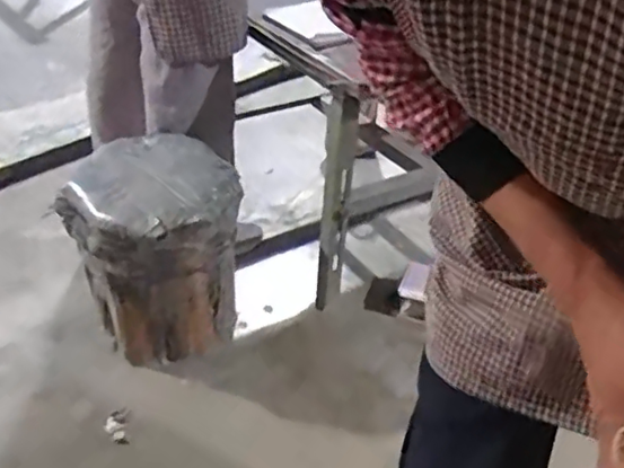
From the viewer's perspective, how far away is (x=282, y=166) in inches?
75.48

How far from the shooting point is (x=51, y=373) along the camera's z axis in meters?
1.316

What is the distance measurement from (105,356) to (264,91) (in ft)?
3.395

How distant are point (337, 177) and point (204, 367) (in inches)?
17.58

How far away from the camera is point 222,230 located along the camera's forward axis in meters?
1.225

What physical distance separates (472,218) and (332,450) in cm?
74.8

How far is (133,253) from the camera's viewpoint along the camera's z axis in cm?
113.5

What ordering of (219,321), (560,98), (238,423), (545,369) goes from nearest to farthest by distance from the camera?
(560,98), (545,369), (238,423), (219,321)

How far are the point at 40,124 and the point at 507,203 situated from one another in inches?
67.23

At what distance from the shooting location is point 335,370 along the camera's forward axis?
133.8 cm

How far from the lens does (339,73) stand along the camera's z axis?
111.9 centimetres

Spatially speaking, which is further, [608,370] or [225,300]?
[225,300]

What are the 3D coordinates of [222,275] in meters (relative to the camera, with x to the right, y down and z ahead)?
(-0.176, 0.082, 1.359)

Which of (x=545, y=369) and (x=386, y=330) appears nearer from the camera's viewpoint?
(x=545, y=369)

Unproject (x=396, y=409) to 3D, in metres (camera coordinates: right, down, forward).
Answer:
(0.157, 0.326, 1.271)

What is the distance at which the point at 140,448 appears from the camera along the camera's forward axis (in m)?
1.198

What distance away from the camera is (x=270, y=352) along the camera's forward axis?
1.368 m

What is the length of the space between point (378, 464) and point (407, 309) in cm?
36.5

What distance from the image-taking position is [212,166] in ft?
4.122

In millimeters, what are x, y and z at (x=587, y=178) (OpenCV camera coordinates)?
(131, -26, 325)

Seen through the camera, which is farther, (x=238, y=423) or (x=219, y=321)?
(x=219, y=321)

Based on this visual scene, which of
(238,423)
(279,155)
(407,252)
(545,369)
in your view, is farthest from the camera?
(279,155)

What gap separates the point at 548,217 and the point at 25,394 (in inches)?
43.72
